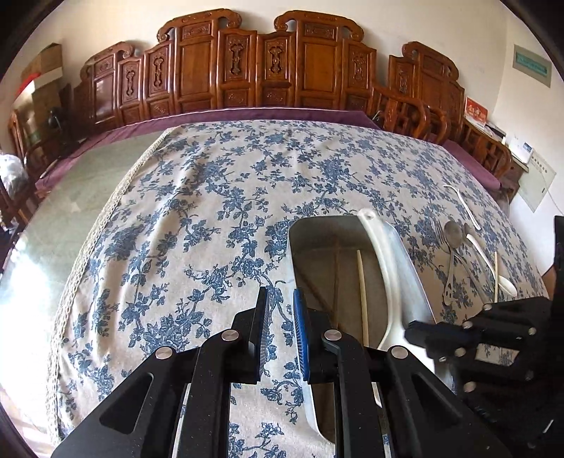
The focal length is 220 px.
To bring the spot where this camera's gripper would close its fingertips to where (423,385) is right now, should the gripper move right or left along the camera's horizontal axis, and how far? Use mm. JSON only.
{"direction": "right", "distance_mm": 48}

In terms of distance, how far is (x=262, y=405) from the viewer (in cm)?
14.7

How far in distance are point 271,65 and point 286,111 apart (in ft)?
1.071

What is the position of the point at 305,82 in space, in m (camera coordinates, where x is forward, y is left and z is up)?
(0.983, -0.134, 0.889)

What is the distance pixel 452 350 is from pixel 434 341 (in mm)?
17

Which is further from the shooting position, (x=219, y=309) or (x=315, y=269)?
(x=315, y=269)

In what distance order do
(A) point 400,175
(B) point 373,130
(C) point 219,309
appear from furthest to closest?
(B) point 373,130 > (A) point 400,175 > (C) point 219,309

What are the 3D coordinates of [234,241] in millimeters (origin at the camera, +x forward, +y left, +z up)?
(267, 58, -2)

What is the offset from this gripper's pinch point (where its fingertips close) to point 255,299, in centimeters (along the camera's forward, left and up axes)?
(8.7, 2.7, -2.7)

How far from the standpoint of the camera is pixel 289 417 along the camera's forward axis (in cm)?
14.0

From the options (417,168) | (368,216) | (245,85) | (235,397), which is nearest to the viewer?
(235,397)

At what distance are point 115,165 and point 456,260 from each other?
75.4cm

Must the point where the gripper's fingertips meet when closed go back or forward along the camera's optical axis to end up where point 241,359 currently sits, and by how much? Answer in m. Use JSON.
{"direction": "back", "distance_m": 0.060}

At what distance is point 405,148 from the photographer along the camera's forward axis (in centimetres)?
52.5

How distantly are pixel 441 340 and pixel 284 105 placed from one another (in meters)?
1.273

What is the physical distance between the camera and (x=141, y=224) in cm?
27.7

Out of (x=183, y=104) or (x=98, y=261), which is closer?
(x=98, y=261)

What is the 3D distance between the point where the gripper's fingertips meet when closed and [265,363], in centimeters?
9.0

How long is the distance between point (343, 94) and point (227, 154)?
1024mm

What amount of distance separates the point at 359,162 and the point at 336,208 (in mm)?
182

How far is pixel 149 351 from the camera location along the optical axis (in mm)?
167

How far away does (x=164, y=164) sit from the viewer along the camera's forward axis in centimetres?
39.1

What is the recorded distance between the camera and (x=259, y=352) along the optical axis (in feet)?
0.248

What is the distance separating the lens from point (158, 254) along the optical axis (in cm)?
24.5

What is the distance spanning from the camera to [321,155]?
1.405 ft

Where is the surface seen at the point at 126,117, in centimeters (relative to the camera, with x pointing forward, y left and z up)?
(97.3, 101.2, 80.2)
